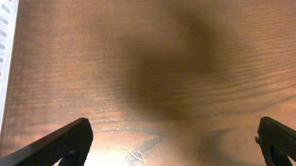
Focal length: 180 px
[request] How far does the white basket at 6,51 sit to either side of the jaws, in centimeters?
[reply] That's 17.8 centimeters left.
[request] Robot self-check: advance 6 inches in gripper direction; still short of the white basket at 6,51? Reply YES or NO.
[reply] NO
